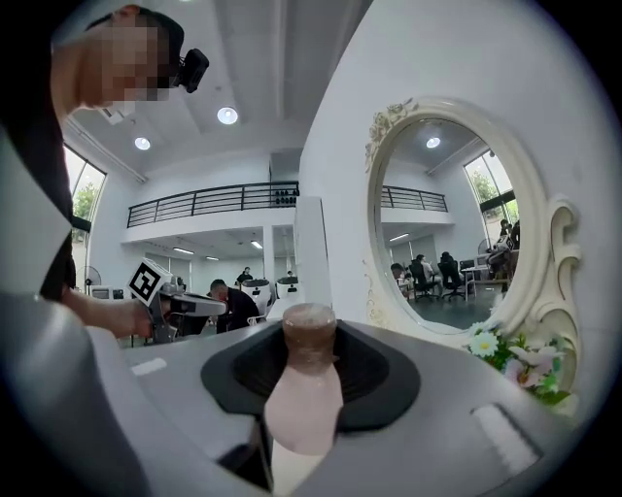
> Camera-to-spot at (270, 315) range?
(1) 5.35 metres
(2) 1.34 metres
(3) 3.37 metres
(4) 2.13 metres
2
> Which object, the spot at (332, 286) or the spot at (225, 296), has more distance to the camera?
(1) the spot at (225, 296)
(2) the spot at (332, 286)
1
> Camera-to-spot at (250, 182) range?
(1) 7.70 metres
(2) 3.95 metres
2
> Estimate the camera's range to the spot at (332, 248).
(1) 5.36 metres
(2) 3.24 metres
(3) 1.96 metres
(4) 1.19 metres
4
